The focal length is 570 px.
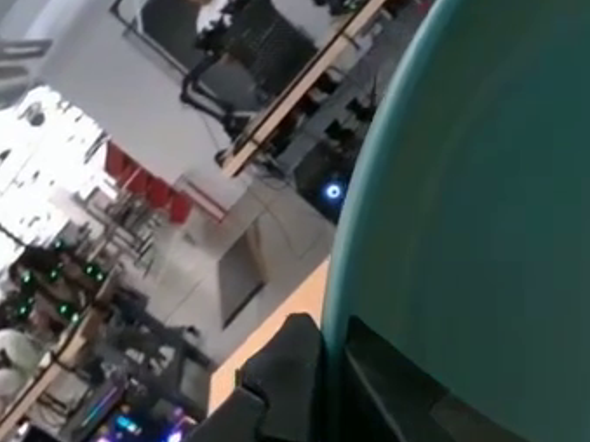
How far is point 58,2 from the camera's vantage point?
14.034 feet

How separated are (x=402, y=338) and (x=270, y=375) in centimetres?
5.0

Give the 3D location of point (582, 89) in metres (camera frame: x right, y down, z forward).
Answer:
(0.065, -0.030, 0.135)

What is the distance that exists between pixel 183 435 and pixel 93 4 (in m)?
3.304

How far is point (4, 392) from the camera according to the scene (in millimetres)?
2842

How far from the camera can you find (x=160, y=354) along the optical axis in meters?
3.384

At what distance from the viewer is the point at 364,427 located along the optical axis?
74mm

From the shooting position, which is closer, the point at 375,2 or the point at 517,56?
the point at 517,56

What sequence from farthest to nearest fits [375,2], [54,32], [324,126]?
[54,32], [324,126], [375,2]

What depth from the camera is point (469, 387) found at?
12.7 centimetres

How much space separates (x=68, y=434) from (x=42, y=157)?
2.463 metres

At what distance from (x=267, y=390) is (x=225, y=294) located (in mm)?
4230

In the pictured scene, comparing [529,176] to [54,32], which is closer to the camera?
[529,176]

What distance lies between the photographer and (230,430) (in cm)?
6.1

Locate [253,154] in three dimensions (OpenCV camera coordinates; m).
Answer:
(-0.219, -0.338, 2.883)

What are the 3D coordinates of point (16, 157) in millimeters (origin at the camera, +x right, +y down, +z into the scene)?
(-2240, -510, 4379)

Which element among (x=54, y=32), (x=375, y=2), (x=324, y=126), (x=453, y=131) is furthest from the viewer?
(x=54, y=32)

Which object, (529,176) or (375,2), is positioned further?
(375,2)

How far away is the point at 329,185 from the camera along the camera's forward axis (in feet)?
8.823

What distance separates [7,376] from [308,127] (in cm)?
211.9

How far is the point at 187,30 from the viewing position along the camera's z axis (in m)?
3.450

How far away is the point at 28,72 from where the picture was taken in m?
4.396

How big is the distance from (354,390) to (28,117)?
493.3 centimetres
